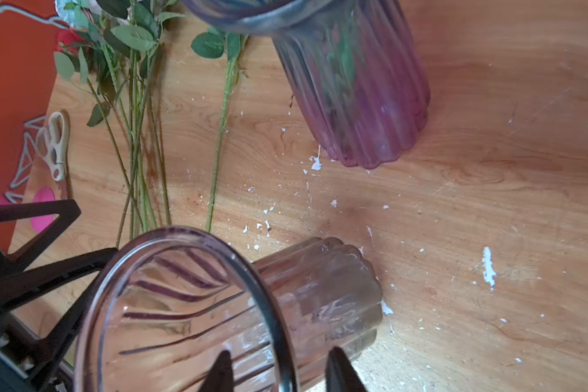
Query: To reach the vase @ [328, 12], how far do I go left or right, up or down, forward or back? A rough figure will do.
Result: To get to the vase @ [328, 12]: 2cm to the right, 10cm up and 6cm forward.
